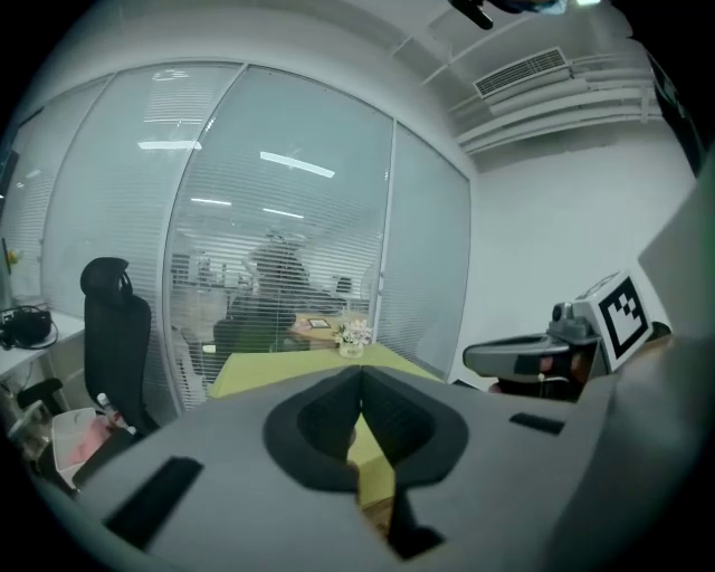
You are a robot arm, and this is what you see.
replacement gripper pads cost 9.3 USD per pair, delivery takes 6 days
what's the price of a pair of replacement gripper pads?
9.3 USD
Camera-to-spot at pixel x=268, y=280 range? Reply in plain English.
Maybe 690 mm.
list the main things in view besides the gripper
office chair, glass partition with blinds, yellow-green table, flowers in a vase, black and white marker, ceiling vent, bin
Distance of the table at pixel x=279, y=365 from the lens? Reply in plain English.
Around 604 mm.
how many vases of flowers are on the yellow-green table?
one
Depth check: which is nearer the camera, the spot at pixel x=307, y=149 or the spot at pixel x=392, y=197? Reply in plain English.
The spot at pixel x=307, y=149 is closest.
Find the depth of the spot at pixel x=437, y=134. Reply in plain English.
The camera is 1130 mm from the spot at pixel x=437, y=134.
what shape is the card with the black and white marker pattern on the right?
roughly square
